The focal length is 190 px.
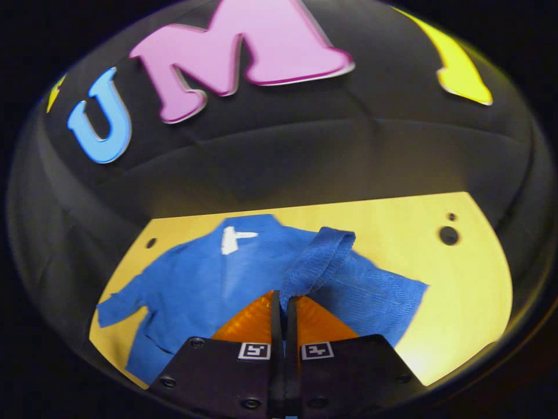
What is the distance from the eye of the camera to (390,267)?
0.811 ft

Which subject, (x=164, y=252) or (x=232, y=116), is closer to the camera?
(x=232, y=116)

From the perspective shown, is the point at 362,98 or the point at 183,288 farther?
the point at 183,288

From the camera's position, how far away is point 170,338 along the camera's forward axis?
0.690 ft

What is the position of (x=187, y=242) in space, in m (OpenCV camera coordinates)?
(-0.240, 0.098, 0.437)

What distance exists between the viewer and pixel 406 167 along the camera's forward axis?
0.298 meters

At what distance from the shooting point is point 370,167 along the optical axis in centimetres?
32.1

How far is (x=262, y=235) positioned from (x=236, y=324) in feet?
1.013

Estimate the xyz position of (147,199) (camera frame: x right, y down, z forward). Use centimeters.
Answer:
(-45.5, -4.4, 52.2)

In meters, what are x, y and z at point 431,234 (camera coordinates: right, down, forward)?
(0.291, 0.050, 0.259)

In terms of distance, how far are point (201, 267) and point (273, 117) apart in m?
0.361

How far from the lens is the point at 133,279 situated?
37.1 cm

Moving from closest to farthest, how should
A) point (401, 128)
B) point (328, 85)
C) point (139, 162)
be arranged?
point (328, 85) < point (401, 128) < point (139, 162)

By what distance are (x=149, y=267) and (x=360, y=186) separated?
58.4cm

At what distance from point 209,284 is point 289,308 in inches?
10.87

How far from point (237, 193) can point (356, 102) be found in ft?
1.124

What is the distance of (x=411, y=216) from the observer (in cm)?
31.0

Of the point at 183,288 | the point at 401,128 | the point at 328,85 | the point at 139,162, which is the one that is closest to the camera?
the point at 328,85

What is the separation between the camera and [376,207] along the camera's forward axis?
36.5 centimetres

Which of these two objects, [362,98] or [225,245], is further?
[225,245]

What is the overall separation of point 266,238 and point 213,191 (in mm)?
201

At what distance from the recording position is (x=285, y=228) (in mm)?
380

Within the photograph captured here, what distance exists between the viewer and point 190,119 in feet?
0.926
